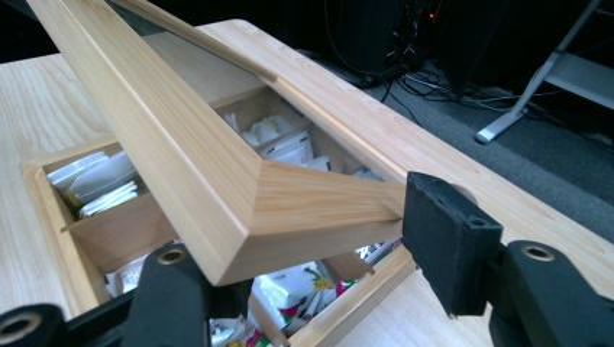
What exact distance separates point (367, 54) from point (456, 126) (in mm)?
601

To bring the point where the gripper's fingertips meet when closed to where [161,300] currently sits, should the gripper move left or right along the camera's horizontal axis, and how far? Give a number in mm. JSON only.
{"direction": "left", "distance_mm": 35}

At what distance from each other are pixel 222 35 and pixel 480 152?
53.89 inches

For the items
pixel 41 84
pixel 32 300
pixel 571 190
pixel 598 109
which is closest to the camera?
pixel 32 300

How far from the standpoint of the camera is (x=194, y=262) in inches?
2.65

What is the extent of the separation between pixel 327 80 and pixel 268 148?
280 millimetres

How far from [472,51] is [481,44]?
6.7 cm

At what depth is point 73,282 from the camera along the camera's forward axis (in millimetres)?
176

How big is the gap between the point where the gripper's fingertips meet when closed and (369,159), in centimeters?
16.6

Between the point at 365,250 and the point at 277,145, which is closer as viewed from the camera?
the point at 365,250

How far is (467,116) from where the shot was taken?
1.72 m

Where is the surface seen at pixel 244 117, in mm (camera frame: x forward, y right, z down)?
(330, -65, -58)

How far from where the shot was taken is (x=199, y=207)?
6.6 centimetres

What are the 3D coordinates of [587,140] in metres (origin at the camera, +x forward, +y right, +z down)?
(1.681, 1.510, -0.175)

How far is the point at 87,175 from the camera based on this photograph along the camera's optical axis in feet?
0.78

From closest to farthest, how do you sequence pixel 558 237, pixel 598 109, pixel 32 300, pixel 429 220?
pixel 429 220
pixel 32 300
pixel 558 237
pixel 598 109

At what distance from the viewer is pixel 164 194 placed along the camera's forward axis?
0.239 ft

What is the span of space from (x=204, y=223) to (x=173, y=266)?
12mm

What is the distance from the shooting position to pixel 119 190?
249 millimetres

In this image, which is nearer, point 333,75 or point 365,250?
point 365,250

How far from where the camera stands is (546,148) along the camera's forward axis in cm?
159.9

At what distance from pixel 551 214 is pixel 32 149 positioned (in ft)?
1.92

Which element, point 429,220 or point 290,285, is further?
point 290,285

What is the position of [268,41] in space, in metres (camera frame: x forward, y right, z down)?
(0.589, -0.071, -0.248)

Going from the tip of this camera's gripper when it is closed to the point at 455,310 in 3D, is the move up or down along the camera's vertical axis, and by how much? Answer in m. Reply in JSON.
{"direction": "down", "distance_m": 0.026}

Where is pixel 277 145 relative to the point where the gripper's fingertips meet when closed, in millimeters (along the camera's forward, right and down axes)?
(169, -35, -32)

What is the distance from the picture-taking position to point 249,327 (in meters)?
0.19
